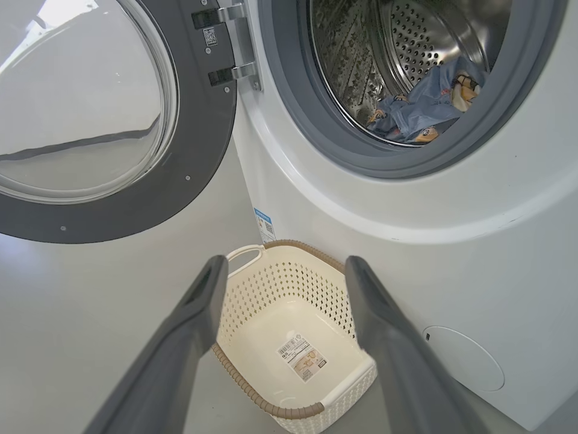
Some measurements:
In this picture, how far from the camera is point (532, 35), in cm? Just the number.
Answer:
19.9
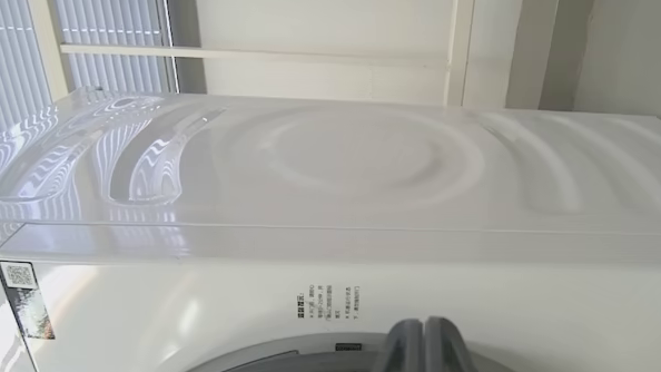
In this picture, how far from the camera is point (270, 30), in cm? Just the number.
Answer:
118.3
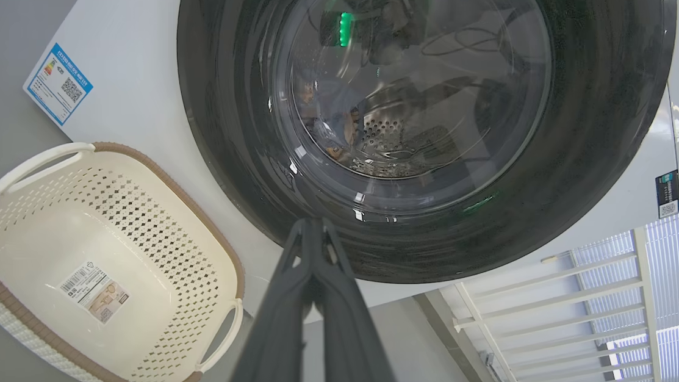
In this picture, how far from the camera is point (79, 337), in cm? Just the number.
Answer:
35.4
